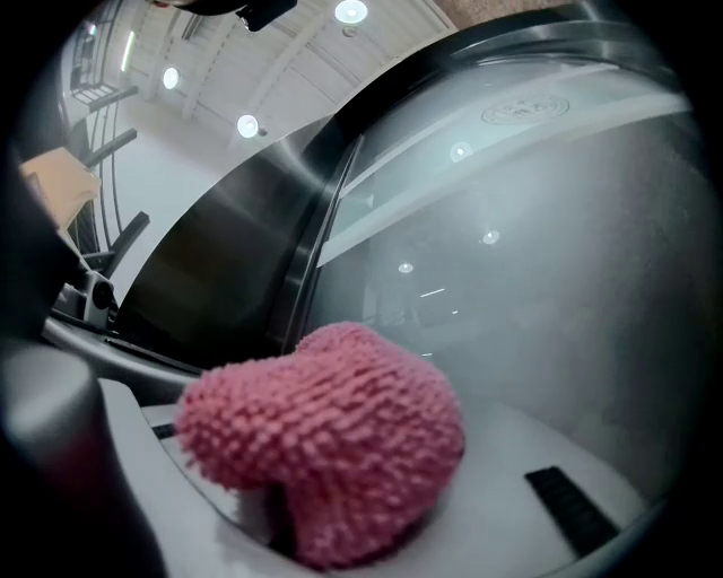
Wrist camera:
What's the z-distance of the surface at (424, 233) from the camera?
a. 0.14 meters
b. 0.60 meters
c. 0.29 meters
a
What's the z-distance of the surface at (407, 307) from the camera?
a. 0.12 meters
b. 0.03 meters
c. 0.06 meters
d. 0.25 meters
a
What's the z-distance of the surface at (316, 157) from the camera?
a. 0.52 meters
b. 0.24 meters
a
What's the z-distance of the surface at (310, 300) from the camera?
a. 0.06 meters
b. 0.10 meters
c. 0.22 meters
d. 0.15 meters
c
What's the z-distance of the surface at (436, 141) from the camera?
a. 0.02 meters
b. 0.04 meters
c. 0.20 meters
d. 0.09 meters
c
